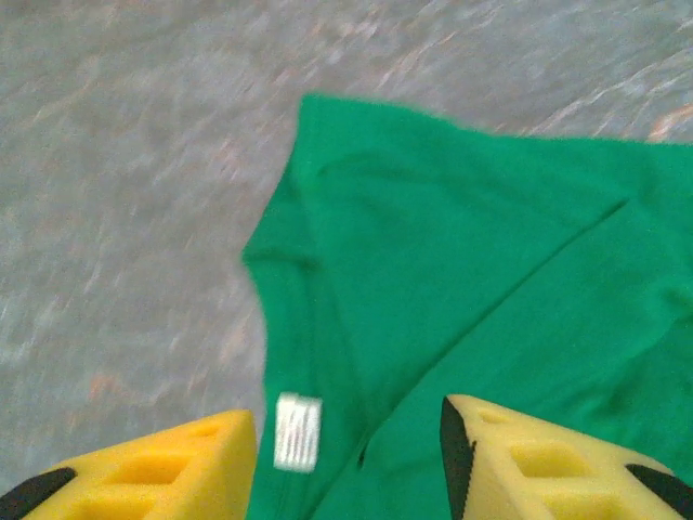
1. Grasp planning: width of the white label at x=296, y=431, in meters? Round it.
0.02 meters
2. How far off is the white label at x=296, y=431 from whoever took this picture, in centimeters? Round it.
21 centimeters
